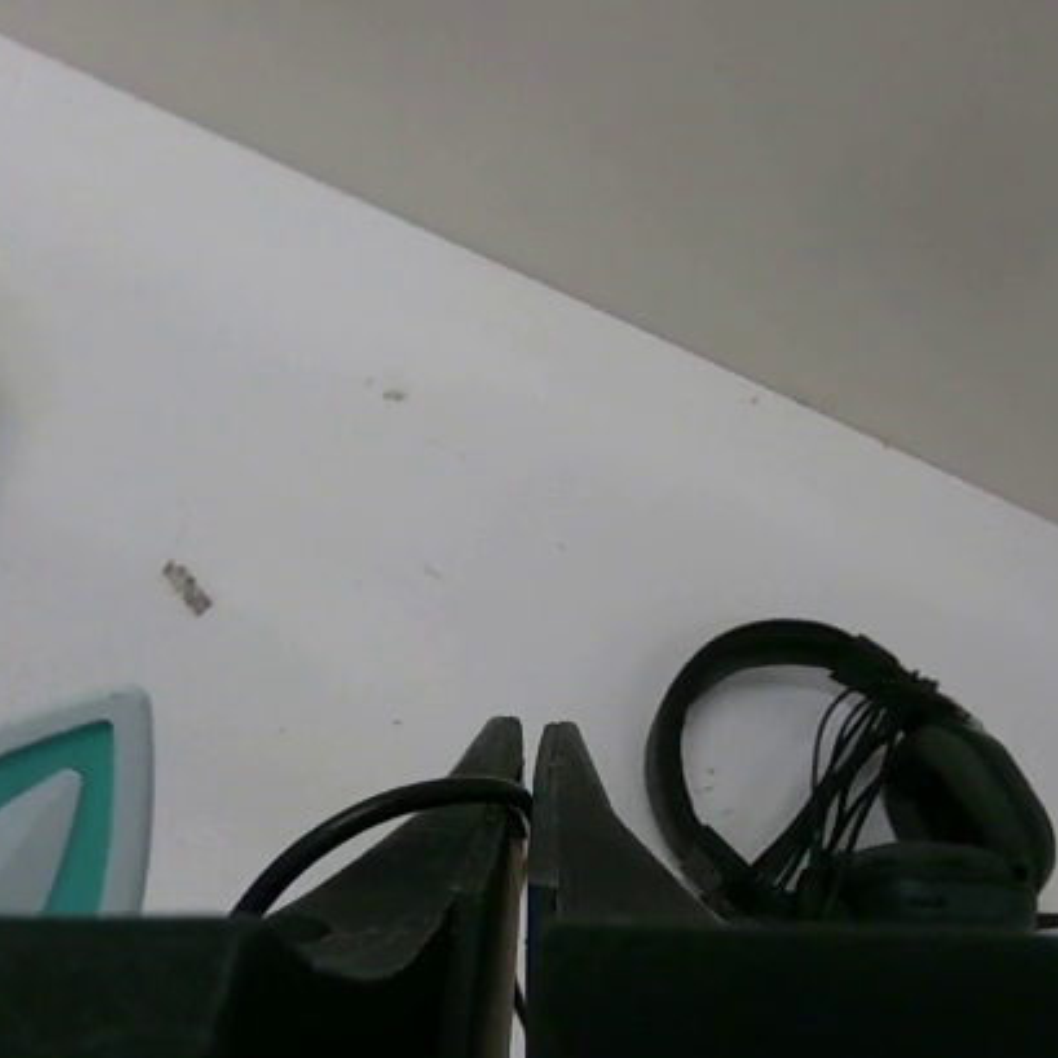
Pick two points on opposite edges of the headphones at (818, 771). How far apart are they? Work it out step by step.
Actual size ≈ 16.8 cm
Endpoints: (646, 763), (1029, 781)
Size in pixels = √((1029 − 646)² + (781 − 763)²) = 383 px
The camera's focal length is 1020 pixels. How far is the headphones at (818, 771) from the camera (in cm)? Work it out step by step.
Depth = focal length × actual size / size in pixels = 1020 × 16.8 / 383 = 44.7 cm
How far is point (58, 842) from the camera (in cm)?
15.5
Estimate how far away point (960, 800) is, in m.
0.447
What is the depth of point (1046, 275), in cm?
54.6
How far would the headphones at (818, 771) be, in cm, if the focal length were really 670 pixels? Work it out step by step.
Depth = focal length × actual size / size in pixels = 670 × 16.8 / 383 = 29.4 cm
